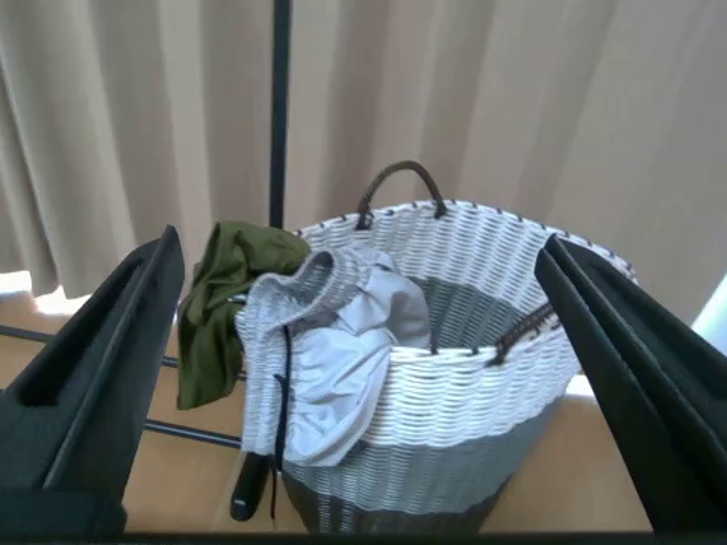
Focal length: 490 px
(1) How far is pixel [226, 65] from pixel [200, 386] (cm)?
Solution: Roughly 56.5cm
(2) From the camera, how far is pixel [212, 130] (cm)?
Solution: Roughly 89.0cm
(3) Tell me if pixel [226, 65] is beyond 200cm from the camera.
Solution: No
